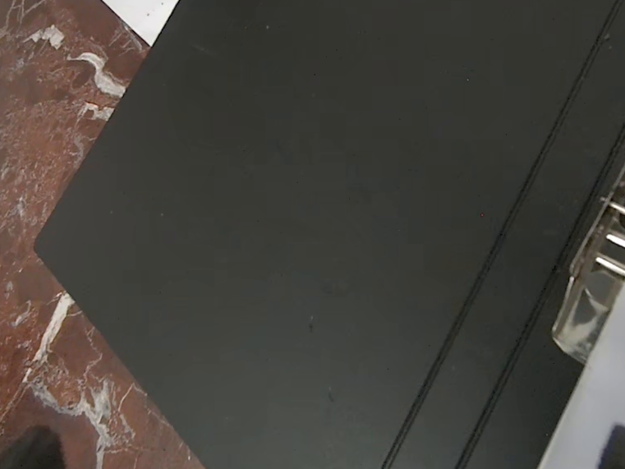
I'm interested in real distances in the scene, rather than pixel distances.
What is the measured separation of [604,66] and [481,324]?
0.301 feet

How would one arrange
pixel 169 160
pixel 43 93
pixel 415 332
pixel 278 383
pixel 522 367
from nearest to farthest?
1. pixel 522 367
2. pixel 415 332
3. pixel 278 383
4. pixel 169 160
5. pixel 43 93

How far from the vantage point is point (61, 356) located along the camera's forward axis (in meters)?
0.292

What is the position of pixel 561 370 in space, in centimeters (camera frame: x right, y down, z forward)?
(7.3, 3.7, 17.1)

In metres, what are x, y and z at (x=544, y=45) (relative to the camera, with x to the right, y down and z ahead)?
(0.085, -0.065, 0.195)

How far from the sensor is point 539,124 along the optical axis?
0.189 meters

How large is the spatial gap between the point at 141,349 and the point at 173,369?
0.022 meters

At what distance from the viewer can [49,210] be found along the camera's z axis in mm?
332

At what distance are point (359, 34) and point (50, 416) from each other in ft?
0.728

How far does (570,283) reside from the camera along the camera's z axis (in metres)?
0.171

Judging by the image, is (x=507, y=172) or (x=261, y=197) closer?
(x=507, y=172)

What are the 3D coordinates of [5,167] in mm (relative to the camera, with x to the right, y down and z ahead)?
(-204, -43, 372)

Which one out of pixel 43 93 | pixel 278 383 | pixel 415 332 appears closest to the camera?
pixel 415 332

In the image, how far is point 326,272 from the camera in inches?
8.70

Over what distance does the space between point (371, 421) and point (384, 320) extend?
0.101 feet

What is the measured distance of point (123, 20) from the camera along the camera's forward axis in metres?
0.351

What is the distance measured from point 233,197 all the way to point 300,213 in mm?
39

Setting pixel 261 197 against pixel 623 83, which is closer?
pixel 623 83

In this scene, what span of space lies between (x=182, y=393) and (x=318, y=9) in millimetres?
172

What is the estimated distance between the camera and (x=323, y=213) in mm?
228

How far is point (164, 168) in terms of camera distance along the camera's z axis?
28.6 cm

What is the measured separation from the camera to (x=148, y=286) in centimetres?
26.9

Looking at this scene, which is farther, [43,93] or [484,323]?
[43,93]
